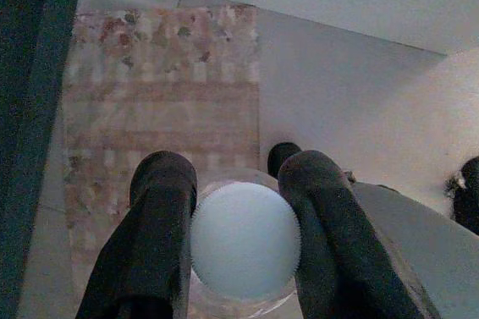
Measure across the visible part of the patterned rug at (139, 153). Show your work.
Physical span ≈ 37.9 cm
Edge pixels: (65, 155), (258, 151)
Apparent span = √((258 − 65)² + (155 − 151)²) = 193 px
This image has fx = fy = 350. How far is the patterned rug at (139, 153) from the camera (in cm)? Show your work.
Depth = focal length × physical span ÷ apparent span = 350 × 37.9 ÷ 193 = 68.7 cm
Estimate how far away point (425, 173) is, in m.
0.593
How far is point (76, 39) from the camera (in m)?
0.645
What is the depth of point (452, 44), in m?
0.507
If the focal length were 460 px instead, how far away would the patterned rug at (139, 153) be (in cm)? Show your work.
Depth = focal length × physical span ÷ apparent span = 460 × 37.9 ÷ 193 = 90.3 cm
